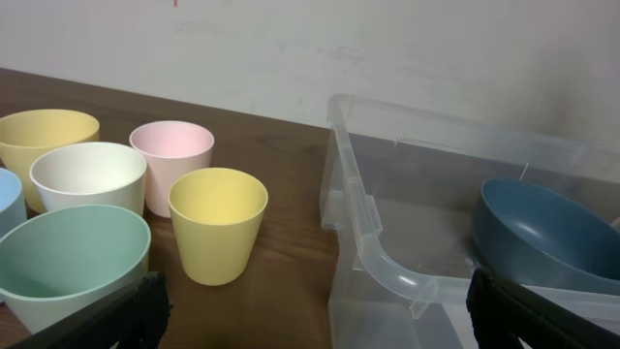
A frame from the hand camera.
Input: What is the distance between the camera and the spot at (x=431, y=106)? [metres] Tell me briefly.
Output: Depth: 0.598 m.
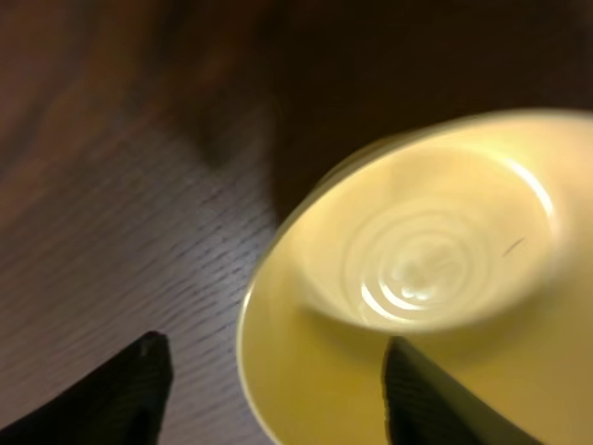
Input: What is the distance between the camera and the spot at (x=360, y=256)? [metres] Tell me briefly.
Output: Depth: 0.140 m.
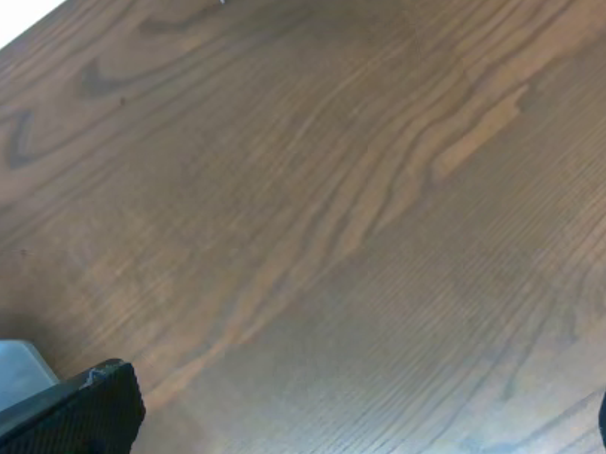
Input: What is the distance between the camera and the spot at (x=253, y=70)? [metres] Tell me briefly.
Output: Depth: 0.446 m.
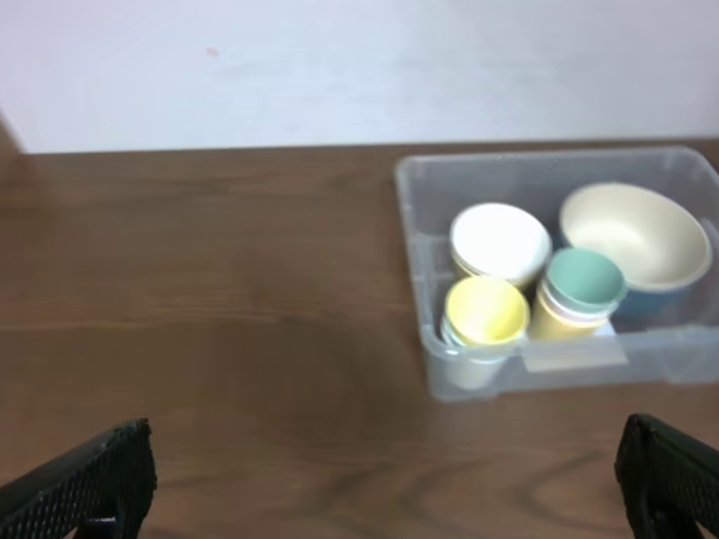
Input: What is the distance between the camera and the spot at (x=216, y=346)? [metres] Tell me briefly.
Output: Depth: 0.585 m.
